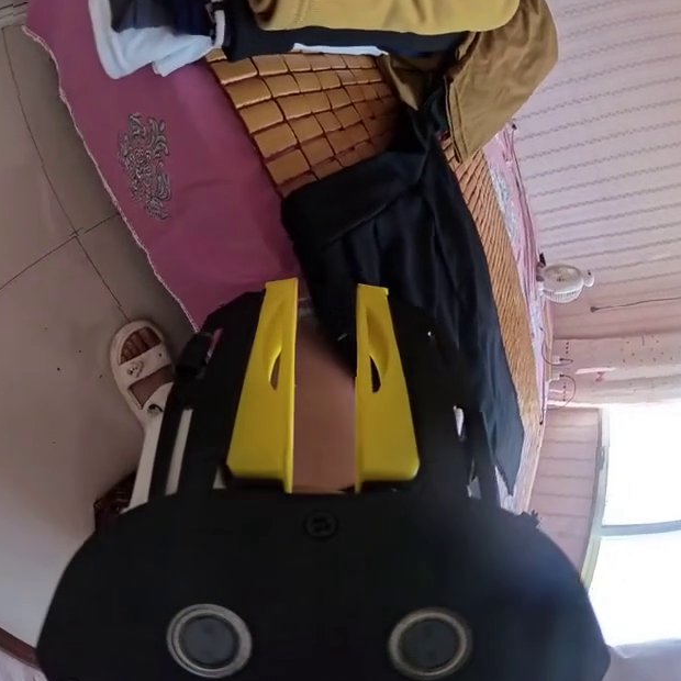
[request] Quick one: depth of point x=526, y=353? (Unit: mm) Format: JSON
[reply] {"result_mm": 1016}
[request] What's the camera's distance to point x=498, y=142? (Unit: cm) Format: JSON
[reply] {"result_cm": 104.0}
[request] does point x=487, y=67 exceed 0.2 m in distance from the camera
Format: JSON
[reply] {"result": true}
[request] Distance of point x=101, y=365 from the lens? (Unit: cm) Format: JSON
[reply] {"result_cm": 48.5}
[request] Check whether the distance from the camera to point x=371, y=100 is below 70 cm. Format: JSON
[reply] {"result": true}
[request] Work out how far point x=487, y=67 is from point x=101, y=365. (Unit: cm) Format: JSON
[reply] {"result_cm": 81.3}
